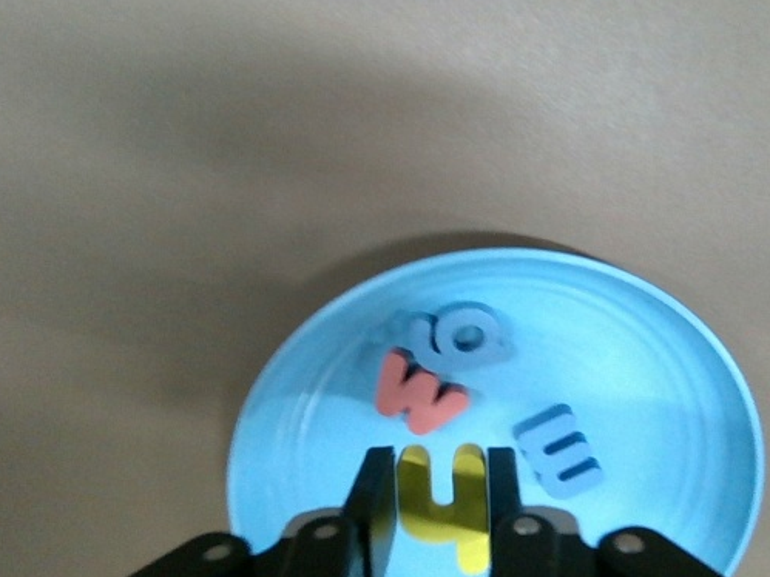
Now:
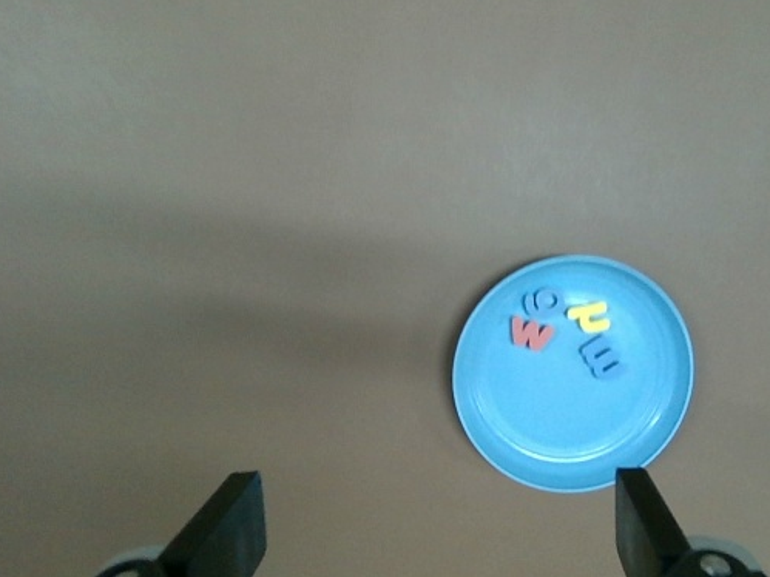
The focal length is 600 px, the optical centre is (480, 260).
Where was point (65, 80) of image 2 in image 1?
out of view
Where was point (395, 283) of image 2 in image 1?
[114, 250]
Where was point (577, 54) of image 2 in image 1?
out of view
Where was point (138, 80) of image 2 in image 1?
out of view
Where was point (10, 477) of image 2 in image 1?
out of view
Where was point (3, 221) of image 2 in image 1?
out of view
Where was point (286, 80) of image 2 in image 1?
out of view
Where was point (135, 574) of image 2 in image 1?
on the gripper
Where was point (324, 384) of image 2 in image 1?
out of view
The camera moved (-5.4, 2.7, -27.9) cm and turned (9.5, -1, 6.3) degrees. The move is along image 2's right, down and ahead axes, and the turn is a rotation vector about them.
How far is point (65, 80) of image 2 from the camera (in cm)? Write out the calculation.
Same point in image 1: out of view, so can't triangulate
Depth by eye ≈ 45.4 cm
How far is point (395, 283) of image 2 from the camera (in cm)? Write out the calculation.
Same point in image 1: (114, 250)
Lens distortion: small
Corrected for the turn = (114, 250) rotated by (-9.5, 1, -6.3) degrees = (129, 390)
Disparity in x = 129 − 395 = -266 px
Pixels from centre = 129 − 480 = -351 px
Depth = (focal length × move right − pixels from centre × move ahead) ÷ disparity = (600 × (-5.4) − (-351) × (-27.9)) ÷ (-266) = (-3240 − 9792.9) ÷ (-266) = -13032.9 ÷ (-266) = 49.0 cm
